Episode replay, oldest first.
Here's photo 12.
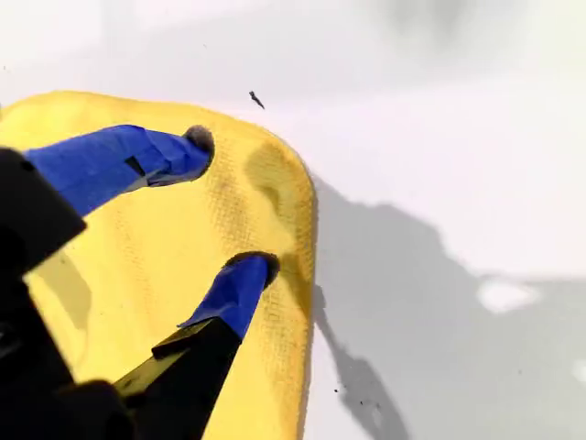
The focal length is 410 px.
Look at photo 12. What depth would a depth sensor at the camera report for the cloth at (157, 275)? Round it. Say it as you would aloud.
Eight inches.
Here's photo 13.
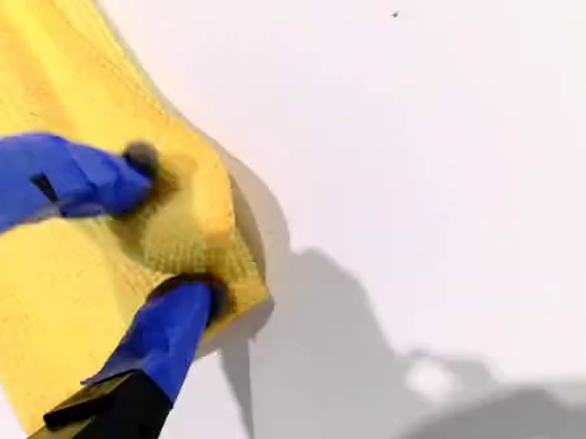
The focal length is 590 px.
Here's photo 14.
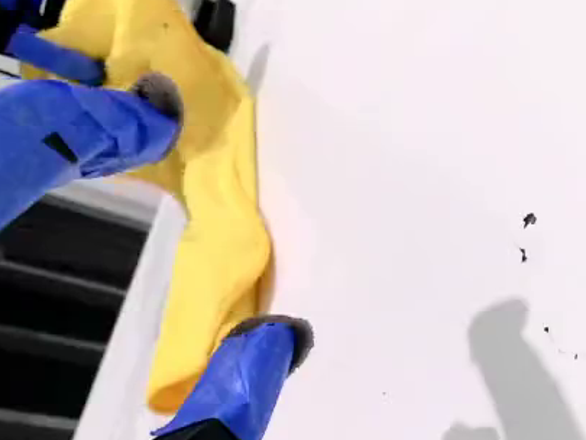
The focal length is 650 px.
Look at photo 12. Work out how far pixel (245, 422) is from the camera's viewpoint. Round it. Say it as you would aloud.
Seven inches.
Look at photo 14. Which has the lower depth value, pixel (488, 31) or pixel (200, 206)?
Pixel (488, 31).
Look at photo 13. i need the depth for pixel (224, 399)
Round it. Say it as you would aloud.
Seven inches.
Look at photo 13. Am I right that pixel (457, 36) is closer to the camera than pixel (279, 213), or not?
Yes.
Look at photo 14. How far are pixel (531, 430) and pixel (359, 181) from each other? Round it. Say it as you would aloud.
Four inches.
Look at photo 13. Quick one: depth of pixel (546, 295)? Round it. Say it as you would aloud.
Five inches.
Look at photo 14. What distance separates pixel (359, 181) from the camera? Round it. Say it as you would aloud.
Eight inches.
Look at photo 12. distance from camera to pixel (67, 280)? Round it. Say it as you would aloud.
Ten inches.
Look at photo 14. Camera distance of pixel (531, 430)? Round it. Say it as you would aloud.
Five inches.
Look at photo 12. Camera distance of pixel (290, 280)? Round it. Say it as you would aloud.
Six inches.
